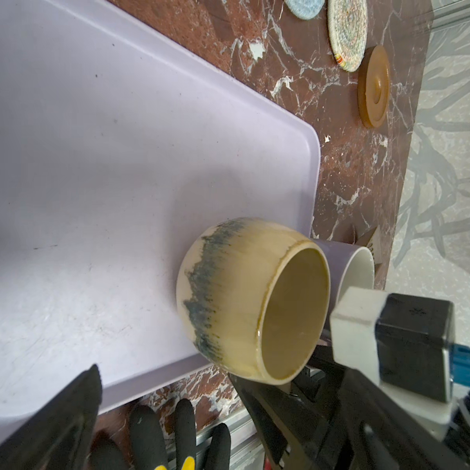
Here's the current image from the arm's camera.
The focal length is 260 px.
Input: sideways offset the beige-yellow cup at (236, 293) vs gripper
[cm]
Output: 1.0 centimetres to the right
